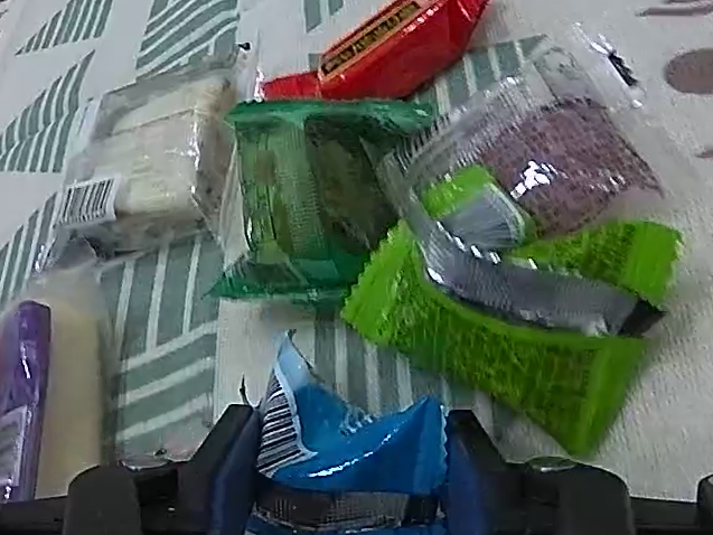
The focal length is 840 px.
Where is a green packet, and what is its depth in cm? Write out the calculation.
Position in the image: (318, 212)
Endpoints: (316, 305), (331, 100)
Apparent size = sqrt((331 - 316)^2 + (305 - 100)^2) = 206 px
True size: about 4.4 cm
Distance = focal length * true size / apparent size = 840 * 4.4 / 206 = 17.9 cm
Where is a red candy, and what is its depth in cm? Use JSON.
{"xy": [418, 35], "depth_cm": 21.0}
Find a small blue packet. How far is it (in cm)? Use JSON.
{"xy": [349, 490], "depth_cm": 12.5}
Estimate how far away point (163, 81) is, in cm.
24.7
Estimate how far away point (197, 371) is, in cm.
20.4
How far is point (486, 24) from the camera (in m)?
0.214
